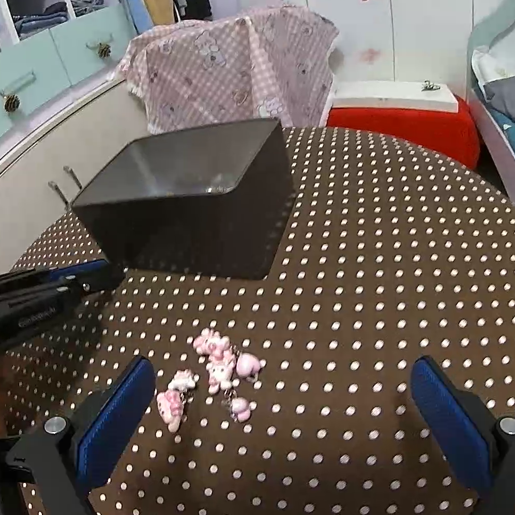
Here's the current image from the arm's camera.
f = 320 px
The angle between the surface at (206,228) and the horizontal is 88 deg.
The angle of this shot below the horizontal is 44 deg.
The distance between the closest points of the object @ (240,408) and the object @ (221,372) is 10 millimetres.
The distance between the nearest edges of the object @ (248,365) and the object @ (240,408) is 14 millimetres.
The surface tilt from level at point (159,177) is 1 deg.
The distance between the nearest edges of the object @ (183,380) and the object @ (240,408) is 25 millimetres.
